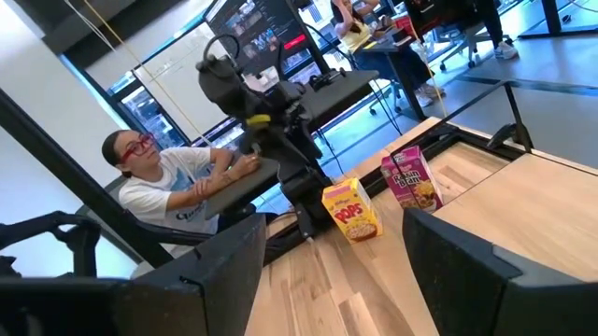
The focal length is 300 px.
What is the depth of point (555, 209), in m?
0.389
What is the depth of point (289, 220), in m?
0.826
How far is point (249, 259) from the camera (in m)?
0.086
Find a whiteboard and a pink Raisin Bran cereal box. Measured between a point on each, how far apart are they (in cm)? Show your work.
Whiteboard: at (171, 74), depth ≈ 297.8 cm
Pink Raisin Bran cereal box: at (414, 187), depth ≈ 55.1 cm
Offset in the image plane ≈ 179.3 cm
Depth offset = 297.8 - 55.1 = 242.7 cm
Total distance = √(offset in the image plane² + depth offset²) = √(179.3² + 242.7²) = 301.7 cm
